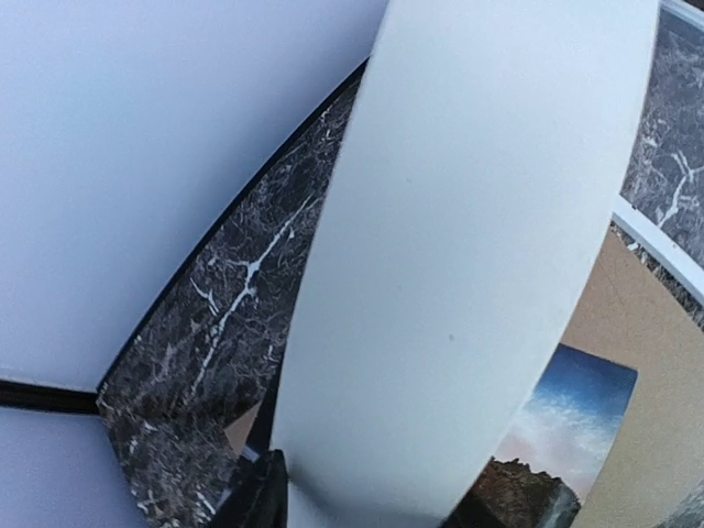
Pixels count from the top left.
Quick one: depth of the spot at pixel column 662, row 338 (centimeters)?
It's about 21.4 cm away.

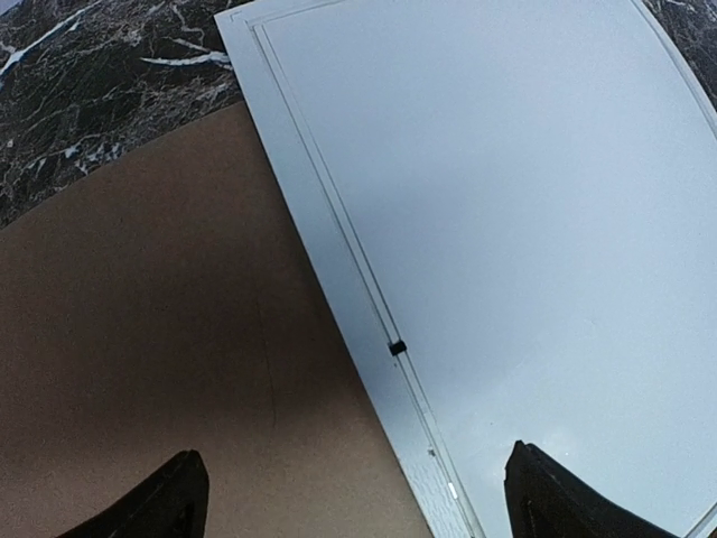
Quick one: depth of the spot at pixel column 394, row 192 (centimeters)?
It's about 17.5 cm away.

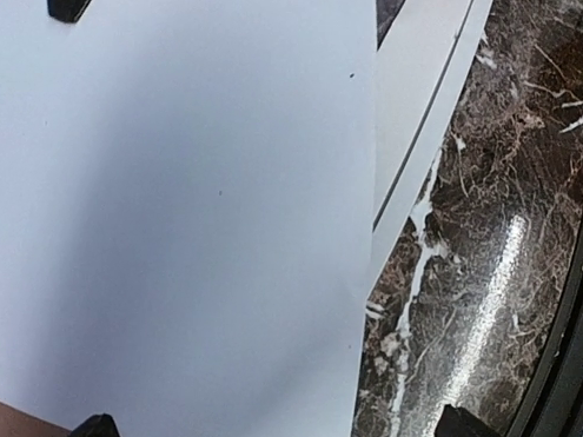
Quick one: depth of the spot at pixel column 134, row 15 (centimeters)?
It's about 14.1 cm away.

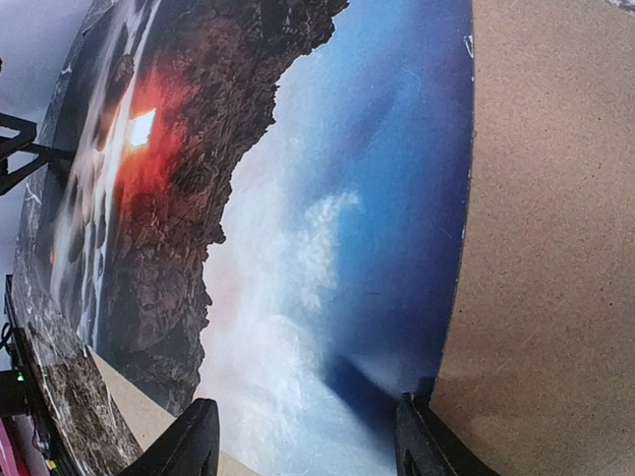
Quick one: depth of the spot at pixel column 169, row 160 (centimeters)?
It's about 16.4 cm away.

